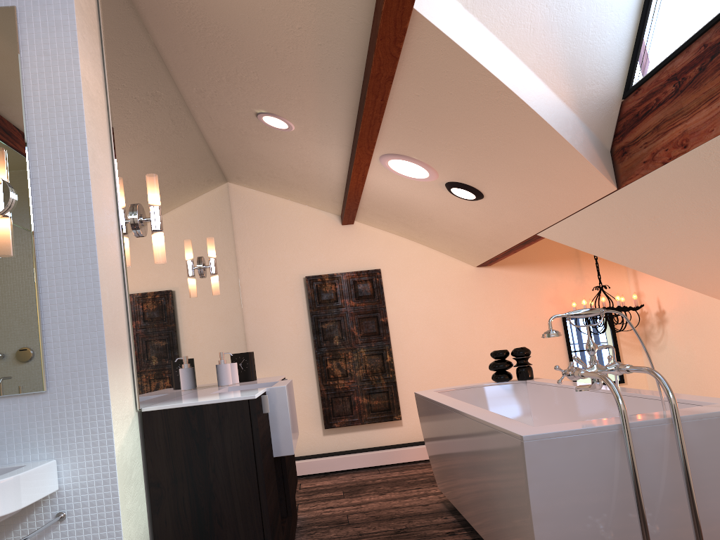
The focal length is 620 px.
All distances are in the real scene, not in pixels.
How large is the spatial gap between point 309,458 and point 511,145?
3.16 metres

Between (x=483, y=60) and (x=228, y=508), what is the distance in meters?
1.82

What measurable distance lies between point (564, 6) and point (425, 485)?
303 centimetres

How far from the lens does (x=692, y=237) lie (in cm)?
271

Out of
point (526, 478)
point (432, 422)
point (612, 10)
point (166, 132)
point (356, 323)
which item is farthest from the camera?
point (356, 323)

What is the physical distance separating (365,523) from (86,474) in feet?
6.78

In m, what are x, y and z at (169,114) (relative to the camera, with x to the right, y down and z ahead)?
(-0.96, -0.91, 3.14)

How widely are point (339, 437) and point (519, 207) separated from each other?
2581 mm

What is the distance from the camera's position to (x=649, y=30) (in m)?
2.53

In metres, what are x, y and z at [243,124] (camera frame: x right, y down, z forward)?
(-0.71, -1.04, 3.80)

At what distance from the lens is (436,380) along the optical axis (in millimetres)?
5303

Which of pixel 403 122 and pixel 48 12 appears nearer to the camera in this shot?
pixel 48 12

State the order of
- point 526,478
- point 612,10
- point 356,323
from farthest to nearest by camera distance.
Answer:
point 356,323, point 612,10, point 526,478

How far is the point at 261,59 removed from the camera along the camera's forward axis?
2.85 meters

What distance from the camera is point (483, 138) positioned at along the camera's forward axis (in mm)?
2916

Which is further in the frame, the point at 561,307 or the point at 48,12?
the point at 561,307

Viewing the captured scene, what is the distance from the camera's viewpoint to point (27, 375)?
1739mm

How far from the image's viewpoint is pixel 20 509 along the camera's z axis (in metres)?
1.65

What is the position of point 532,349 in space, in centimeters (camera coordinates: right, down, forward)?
(149, 47, 538)

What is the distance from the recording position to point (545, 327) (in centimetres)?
541

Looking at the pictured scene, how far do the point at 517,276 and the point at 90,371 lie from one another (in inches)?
168

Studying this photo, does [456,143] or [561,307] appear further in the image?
[561,307]

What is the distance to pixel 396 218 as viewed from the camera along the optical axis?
4.86m
